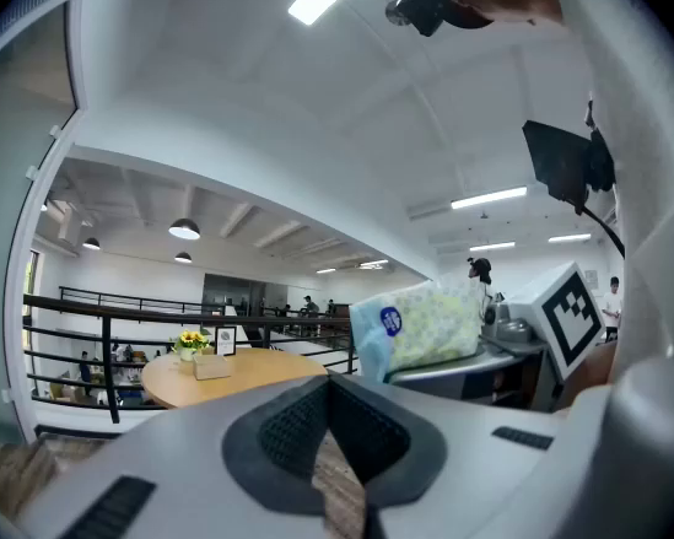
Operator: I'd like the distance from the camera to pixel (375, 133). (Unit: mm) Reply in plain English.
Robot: From the viewpoint of this photo, pixel (375, 133) is 2529 mm away.
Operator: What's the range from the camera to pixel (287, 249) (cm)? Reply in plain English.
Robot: Pixel (287, 249) sits 640.2 cm from the camera.
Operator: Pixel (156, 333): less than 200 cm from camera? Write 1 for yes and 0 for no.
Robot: 0
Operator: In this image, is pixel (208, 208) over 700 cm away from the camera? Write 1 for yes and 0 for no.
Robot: 0
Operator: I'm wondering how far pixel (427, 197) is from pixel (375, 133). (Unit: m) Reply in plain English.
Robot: The direct distance between pixel (375, 133) and pixel (427, 197) works out to 1.961 m.
